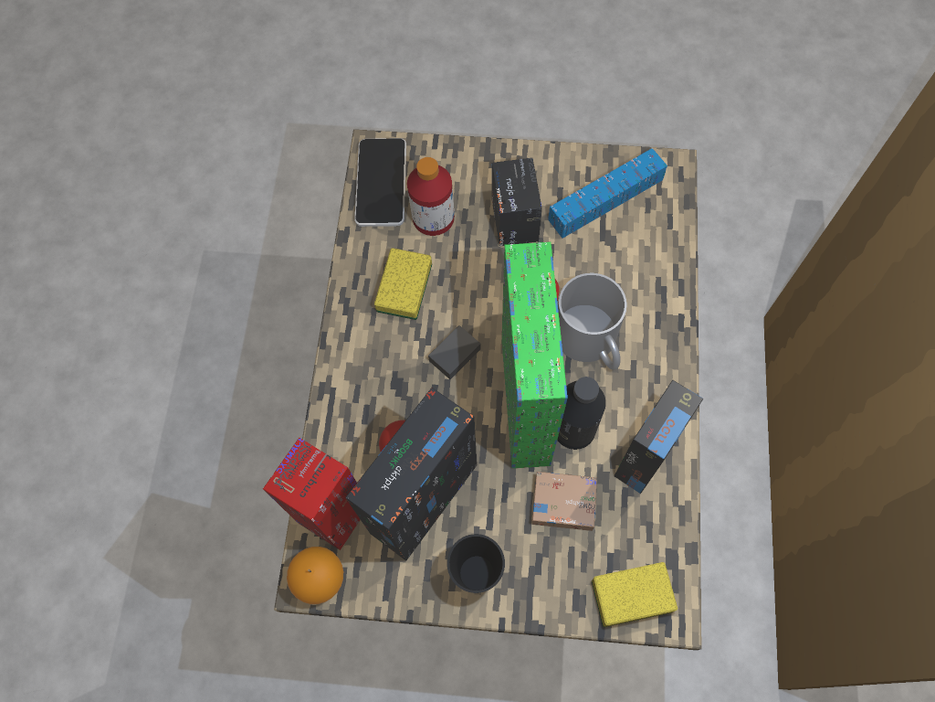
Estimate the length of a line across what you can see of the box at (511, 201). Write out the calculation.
Actual size ≈ 6.7 cm
Endpoints: (493, 204), (540, 198)
Apparent size = √((540 - 493)² + (204 - 198)²) = 47 px
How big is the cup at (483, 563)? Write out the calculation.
Actual size ≈ 7.1 cm
Endpoints: (447, 563), (504, 563)
Apparent size = 504 - 447 = 57 px
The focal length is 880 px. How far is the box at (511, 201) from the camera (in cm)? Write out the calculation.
Distance from the camera = focal length × actual size / apparent size = 880 × 6.7 / 47 = 125.4 cm
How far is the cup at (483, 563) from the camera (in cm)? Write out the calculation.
Distance from the camera = focal length × actual size / apparent size = 880 × 7.1 / 57 = 109.6 cm
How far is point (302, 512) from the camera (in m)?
0.985
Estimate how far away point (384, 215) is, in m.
1.349
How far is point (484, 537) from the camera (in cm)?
108.0
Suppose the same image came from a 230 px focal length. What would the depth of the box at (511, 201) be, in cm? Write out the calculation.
Distance from the camera = focal length × actual size / apparent size = 230 × 6.7 / 47 = 32.8 cm
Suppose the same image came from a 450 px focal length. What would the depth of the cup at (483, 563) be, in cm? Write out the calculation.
Distance from the camera = focal length × actual size / apparent size = 450 × 7.1 / 57 = 56.1 cm
